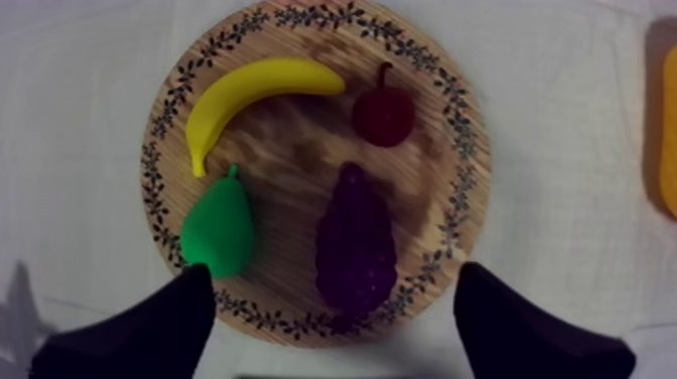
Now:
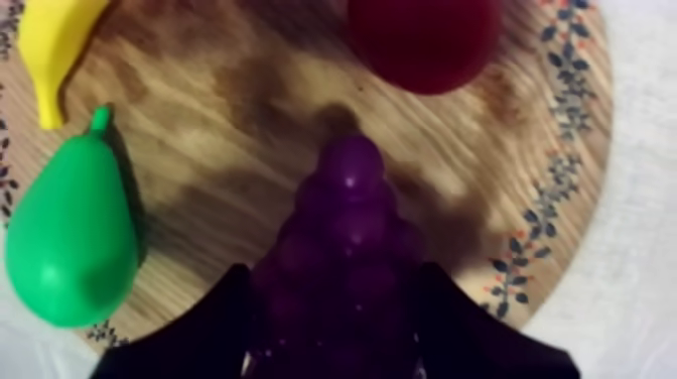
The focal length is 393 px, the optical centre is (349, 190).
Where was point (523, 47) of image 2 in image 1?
[434, 119]
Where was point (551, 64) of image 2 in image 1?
[449, 124]
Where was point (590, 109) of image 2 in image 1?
[475, 142]
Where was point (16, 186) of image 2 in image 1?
[167, 212]
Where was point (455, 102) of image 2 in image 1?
[406, 149]
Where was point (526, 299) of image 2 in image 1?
[461, 246]
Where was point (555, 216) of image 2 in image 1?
[466, 198]
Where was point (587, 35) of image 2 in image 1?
[467, 106]
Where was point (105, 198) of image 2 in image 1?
[242, 206]
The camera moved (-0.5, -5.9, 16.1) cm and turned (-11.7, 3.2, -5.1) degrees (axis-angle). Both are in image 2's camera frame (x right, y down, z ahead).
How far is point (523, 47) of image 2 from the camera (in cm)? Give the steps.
Match in image 1: (434, 119)
Lens distortion: too large to triangulate
Estimated depth ≈ 12.6 cm
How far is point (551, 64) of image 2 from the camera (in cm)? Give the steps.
Match in image 1: (449, 124)
Lens distortion: too large to triangulate
Estimated depth ≈ 12.7 cm
